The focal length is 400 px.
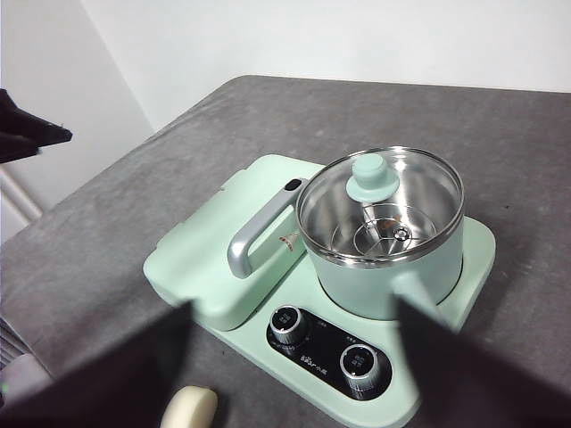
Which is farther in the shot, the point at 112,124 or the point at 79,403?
the point at 112,124

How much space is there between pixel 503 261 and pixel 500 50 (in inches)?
16.00

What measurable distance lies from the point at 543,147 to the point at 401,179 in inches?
12.37

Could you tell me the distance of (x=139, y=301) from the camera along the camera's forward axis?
57.5 centimetres

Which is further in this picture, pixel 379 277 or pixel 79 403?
pixel 379 277

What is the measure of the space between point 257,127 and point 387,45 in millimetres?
309

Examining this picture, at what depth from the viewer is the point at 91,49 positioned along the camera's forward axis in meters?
1.41

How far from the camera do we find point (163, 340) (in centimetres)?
9.6

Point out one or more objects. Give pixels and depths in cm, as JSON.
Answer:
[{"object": "plain bun", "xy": [189, 408], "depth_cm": 39.4}, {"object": "steamer", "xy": [384, 232], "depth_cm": 39.3}]

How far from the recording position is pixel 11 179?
1338 millimetres

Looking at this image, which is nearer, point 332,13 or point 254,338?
point 254,338

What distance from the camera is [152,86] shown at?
1458 millimetres

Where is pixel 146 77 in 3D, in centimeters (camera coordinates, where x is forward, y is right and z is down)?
(144.1, -52.0, -48.4)

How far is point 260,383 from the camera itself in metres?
0.43

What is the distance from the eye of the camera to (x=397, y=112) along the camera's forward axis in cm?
75.2

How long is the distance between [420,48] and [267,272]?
560 millimetres

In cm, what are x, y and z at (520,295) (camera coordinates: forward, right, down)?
(42.5, 23.9, 8.7)

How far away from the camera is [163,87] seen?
1.42m
